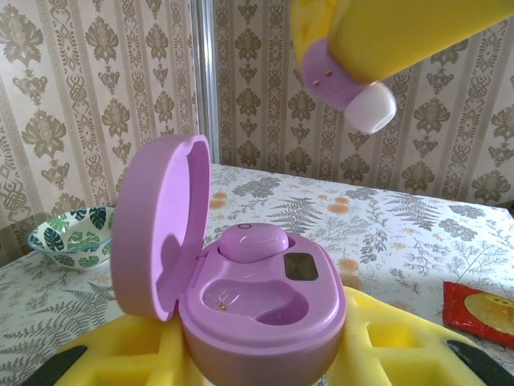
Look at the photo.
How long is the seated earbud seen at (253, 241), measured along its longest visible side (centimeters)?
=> That's around 2.1 centimetres.
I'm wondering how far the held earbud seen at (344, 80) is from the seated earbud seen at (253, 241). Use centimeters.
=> Straight line: 4.9 centimetres.
